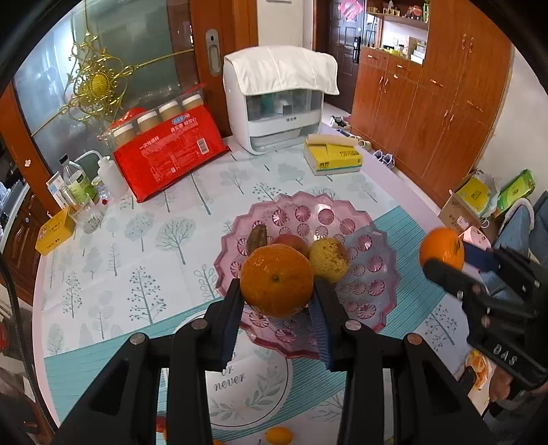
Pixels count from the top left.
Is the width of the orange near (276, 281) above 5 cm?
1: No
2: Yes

1

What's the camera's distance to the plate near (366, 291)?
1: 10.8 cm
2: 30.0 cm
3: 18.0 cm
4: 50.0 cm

2

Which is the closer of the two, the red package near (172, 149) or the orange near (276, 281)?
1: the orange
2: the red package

1

